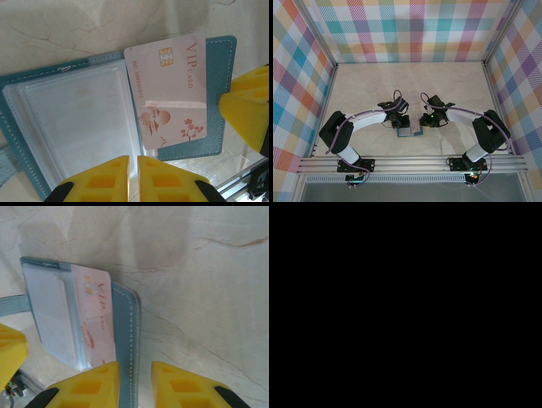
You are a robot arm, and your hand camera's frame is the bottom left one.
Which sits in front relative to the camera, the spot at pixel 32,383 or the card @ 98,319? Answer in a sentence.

Of the spot at pixel 32,383 and the card @ 98,319, nearest the camera position is the card @ 98,319.

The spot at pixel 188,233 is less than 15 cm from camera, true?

yes

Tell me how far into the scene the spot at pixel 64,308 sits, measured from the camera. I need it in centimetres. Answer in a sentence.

The distance between the lens and the spot at pixel 64,308 is 13.8 cm.

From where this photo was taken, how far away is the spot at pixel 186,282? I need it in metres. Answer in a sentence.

From where the picture was taken, the spot at pixel 186,282 is about 0.089 m away.

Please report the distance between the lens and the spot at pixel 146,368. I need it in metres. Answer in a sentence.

In this image, the depth of the spot at pixel 146,368 is roughly 0.127 m.

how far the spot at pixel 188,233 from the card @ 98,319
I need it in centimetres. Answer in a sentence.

The segment joining the spot at pixel 188,233 and the card @ 98,319 has a length of 7.8 cm.

